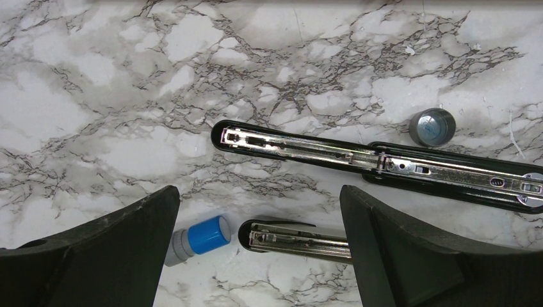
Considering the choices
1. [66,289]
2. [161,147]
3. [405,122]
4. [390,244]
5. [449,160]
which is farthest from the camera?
[161,147]

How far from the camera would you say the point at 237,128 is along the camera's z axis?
234 mm

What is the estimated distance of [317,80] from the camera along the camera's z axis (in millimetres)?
252

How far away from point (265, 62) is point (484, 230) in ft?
0.806

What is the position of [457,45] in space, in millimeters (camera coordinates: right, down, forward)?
(159, -97, 238)

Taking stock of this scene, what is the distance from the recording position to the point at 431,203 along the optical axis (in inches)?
9.61

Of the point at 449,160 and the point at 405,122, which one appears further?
the point at 405,122

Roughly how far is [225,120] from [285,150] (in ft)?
0.191

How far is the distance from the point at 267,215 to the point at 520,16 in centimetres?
27.7

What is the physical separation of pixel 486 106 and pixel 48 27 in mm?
426

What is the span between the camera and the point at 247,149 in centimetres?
23.6

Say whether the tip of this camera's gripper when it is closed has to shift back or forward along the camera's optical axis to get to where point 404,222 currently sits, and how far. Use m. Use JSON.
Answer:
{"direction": "back", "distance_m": 0.056}

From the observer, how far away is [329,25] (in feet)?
0.820

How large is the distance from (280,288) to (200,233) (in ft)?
0.303

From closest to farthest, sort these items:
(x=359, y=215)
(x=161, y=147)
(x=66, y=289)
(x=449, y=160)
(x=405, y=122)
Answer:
(x=66, y=289) → (x=359, y=215) → (x=449, y=160) → (x=405, y=122) → (x=161, y=147)

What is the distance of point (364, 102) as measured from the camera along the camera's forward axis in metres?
0.248

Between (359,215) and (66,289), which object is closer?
(66,289)

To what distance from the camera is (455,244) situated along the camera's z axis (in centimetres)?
7.2

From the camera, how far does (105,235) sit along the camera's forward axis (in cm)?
8.2

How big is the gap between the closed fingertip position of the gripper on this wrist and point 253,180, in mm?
113

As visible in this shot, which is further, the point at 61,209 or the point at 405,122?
the point at 61,209

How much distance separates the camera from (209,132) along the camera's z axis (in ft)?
0.870

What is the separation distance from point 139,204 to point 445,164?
0.217m

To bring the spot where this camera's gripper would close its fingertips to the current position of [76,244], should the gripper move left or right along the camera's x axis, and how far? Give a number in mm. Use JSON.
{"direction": "left", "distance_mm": 45}

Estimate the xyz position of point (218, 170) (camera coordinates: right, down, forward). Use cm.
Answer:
(-5.3, 1.3, 26.5)

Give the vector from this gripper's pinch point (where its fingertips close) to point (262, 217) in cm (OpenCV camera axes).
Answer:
(-0.3, 3.8, 11.2)

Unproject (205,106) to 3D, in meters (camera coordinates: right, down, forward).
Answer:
(-0.065, -0.048, 0.265)
